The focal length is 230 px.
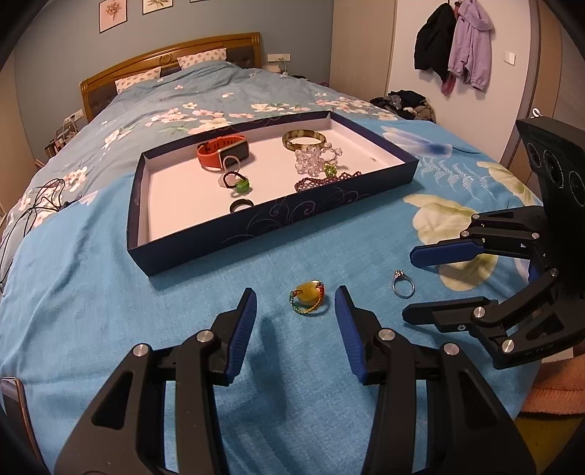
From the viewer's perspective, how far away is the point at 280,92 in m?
0.944

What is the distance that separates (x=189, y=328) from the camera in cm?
12.5

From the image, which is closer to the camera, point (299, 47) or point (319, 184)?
point (319, 184)

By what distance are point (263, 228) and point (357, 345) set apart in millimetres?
123

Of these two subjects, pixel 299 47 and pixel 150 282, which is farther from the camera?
pixel 299 47

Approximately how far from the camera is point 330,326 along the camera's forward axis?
13.1 cm

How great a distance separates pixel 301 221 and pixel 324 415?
5.90 inches

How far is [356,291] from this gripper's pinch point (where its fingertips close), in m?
0.046

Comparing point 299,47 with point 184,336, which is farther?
point 299,47

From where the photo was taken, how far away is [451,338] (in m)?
0.119

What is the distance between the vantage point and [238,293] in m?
0.145

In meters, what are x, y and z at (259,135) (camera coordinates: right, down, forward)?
(-0.052, -0.145, 0.302)

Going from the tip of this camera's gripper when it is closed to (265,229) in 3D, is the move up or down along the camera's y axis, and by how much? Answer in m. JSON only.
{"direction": "up", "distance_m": 0.040}

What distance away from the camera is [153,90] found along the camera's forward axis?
1.177m

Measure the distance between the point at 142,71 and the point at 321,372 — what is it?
90.64 inches

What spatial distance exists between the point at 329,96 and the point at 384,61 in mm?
1245

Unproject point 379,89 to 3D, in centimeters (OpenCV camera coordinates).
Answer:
(78.7, -136.5, 167.7)

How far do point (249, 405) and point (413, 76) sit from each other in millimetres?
2079

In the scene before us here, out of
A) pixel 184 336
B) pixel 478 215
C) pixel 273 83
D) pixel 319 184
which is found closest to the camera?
pixel 184 336

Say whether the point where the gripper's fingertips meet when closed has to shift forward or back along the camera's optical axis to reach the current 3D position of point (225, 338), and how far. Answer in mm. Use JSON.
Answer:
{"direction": "back", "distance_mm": 54}

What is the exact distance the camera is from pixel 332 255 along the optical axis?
170mm

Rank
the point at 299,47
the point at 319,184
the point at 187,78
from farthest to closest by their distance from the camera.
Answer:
the point at 299,47
the point at 187,78
the point at 319,184

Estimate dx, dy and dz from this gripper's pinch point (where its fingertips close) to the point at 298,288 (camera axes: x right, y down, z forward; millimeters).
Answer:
(2, -1, 10)

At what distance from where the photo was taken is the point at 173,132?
453 mm

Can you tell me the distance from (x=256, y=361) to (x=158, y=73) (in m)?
2.201

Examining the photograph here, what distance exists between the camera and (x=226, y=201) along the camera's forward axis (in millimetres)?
210

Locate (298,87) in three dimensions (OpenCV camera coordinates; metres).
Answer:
(0.016, -0.780, 1.003)
